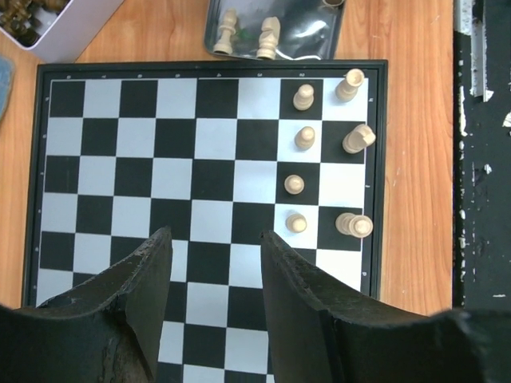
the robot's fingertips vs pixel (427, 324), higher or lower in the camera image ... Higher.
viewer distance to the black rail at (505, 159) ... 0.28 metres.
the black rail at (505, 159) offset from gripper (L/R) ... Right: 0.24 metres.
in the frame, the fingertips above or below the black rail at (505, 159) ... Below.
